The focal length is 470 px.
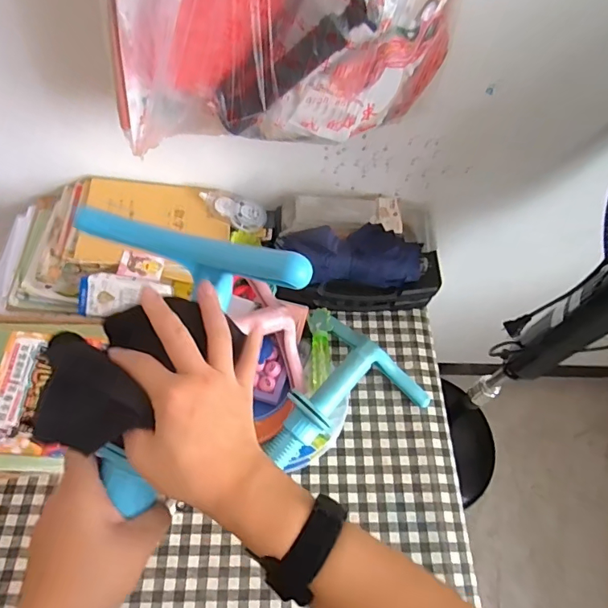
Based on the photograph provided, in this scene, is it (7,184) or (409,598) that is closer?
(409,598)

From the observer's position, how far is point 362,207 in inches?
29.40

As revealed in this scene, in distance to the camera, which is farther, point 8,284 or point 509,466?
point 509,466

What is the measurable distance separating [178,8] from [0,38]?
91.3 centimetres

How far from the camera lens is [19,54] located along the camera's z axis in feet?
3.513

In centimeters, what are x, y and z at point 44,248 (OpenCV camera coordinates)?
(-38.1, -8.2, 68.5)

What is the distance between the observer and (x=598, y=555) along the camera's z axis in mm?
1212

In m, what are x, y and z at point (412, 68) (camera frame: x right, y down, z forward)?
(0.124, -0.268, 0.531)

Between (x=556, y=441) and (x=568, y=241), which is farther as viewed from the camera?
(x=556, y=441)

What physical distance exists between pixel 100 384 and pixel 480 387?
813 mm

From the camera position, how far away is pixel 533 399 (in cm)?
136.8

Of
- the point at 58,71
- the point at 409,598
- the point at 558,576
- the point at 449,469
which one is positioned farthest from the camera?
the point at 558,576

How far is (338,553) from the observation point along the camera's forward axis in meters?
0.271

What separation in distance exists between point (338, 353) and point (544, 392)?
93.7 centimetres

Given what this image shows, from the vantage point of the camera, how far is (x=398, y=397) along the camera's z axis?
27.30 inches

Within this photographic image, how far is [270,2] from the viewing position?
0.440 meters

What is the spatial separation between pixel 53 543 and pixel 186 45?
1.418ft

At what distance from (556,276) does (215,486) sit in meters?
0.958

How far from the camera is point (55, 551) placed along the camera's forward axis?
28.0 cm

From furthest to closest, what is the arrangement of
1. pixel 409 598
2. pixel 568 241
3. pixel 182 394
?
pixel 568 241 > pixel 182 394 > pixel 409 598

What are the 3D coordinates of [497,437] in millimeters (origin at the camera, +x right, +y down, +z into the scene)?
(553, 383, 1333)

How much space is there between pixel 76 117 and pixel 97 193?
630 mm

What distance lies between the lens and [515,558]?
4.024 ft
